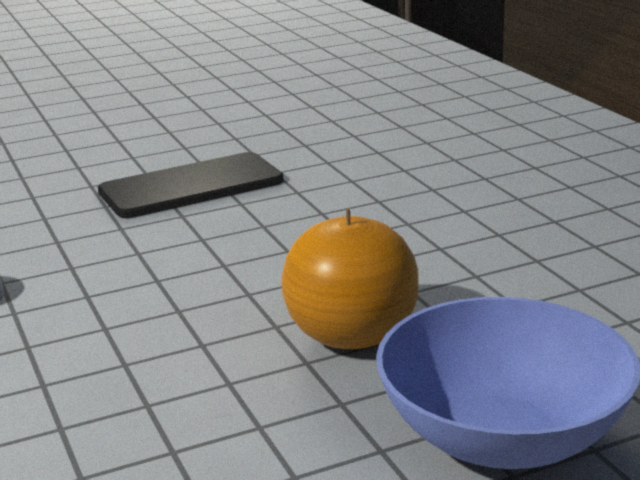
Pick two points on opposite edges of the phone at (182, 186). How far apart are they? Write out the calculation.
True size ~ 14.6 cm
Opposite edges: (106, 202), (274, 167)
Size in the image = sqrt((274 - 106)**2 + (202 - 167)**2) = 172 px
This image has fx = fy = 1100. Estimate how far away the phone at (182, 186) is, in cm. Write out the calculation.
Depth = focal length * true size / size in the image = 1100 * 14.6 / 172 = 93.4 cm
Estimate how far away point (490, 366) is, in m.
0.622
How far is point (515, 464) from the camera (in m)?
0.529
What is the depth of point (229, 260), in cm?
78.8
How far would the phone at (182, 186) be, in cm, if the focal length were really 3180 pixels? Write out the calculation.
Depth = focal length * true size / size in the image = 3180 * 14.6 / 172 = 269.9 cm
